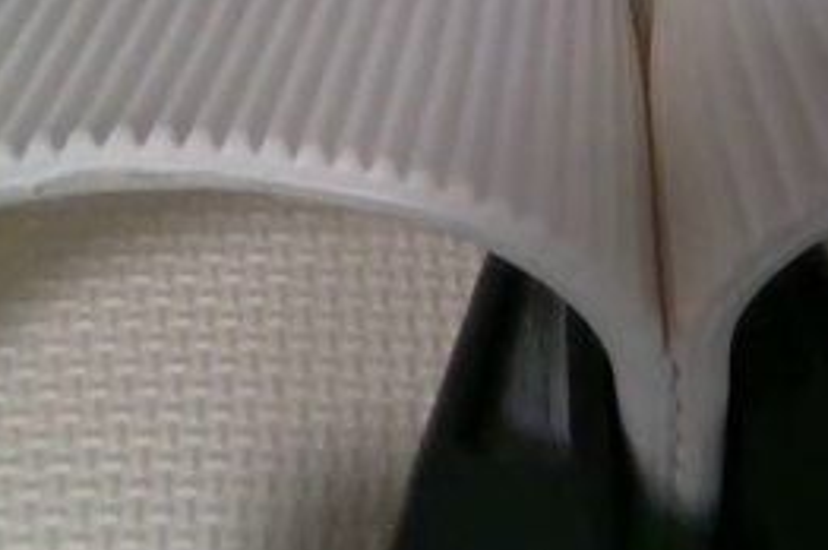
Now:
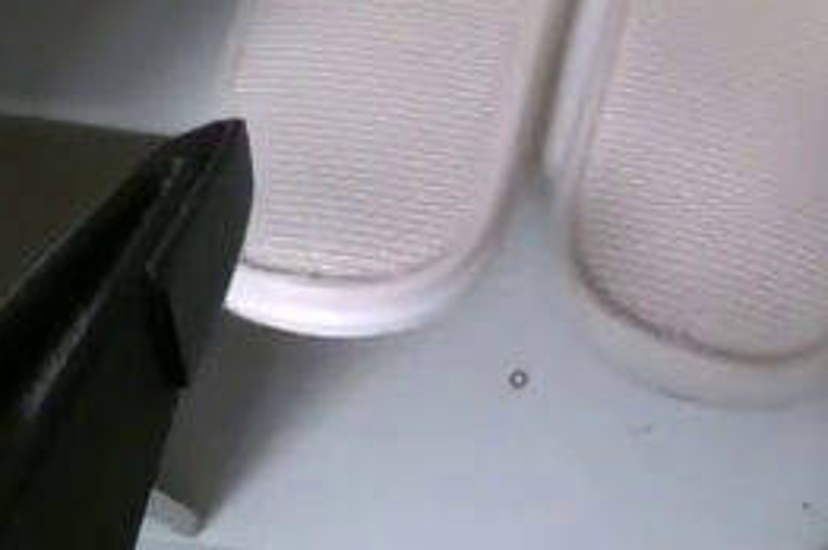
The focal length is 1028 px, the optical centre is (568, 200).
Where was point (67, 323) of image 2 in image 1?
on the gripper
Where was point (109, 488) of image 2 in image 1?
on the gripper
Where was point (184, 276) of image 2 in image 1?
on the gripper
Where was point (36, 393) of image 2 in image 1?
on the gripper
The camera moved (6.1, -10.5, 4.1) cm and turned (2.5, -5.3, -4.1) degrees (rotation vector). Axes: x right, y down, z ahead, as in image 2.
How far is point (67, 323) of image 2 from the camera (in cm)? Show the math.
Same point in image 1: it moves with the camera, so can't triangulate
Depth by eye: about 8.9 cm
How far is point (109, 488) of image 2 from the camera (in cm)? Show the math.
Same point in image 1: it moves with the camera, so can't triangulate
Depth by eye: about 9.1 cm
